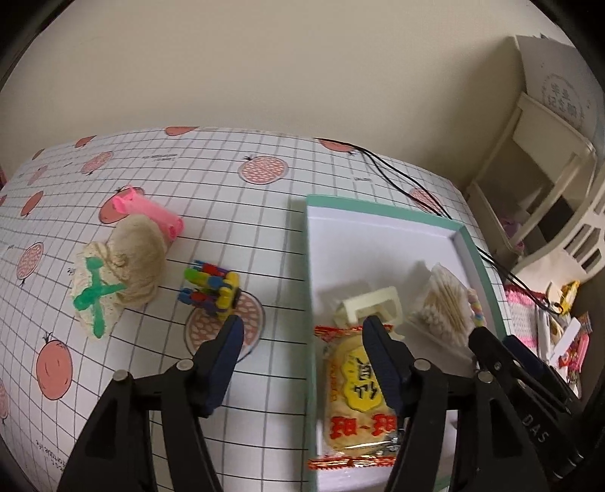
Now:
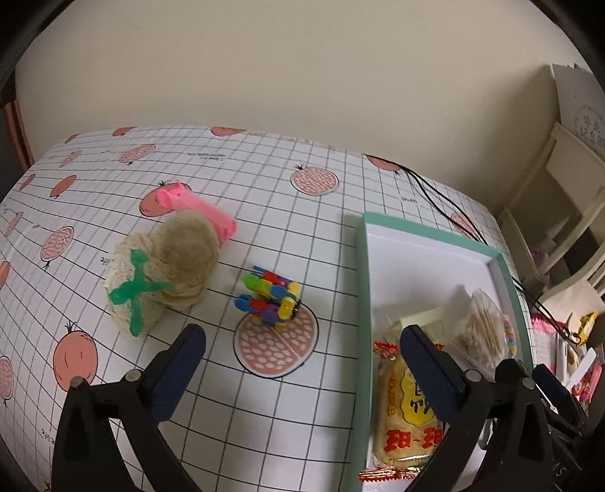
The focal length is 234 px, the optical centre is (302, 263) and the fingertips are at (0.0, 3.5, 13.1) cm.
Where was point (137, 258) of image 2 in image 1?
[93, 265]
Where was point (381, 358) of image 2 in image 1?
[324, 343]
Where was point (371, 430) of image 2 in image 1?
[317, 416]
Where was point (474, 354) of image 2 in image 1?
[436, 332]
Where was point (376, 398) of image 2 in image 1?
[321, 383]
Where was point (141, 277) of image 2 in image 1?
[99, 282]
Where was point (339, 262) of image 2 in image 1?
[285, 247]
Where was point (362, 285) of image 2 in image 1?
[306, 269]
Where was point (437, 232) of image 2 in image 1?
[392, 209]
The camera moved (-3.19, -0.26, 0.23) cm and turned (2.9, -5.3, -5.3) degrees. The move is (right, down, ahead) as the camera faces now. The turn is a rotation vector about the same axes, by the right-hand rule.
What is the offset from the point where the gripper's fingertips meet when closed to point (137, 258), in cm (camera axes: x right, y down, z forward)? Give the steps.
In image 1: (93, 265)
Lens distortion: too large to triangulate
Estimated depth ≈ 14.6 cm
Right of the camera ≈ -12.6 cm
Down from the camera ≈ -0.3 cm
Offset = (right, down, depth) − fingertips = (-12.6, -0.3, 14.6) − (0.0, 3.5, 13.1) = (-12.6, -3.8, 1.5) cm
Is that point where the fingertips would close? no
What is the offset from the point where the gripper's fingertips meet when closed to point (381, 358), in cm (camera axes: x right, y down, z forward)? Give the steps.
In image 1: (324, 343)
Lens distortion: too large to triangulate
Estimated depth ≈ 15.1 cm
Right of the camera ≈ 5.7 cm
Down from the camera ≈ 6.9 cm
Offset = (right, down, depth) − fingertips = (5.7, 6.9, 15.1) − (0.0, 3.5, 13.1) = (5.7, 3.4, 2.0) cm
Is that point where the fingertips would close? no
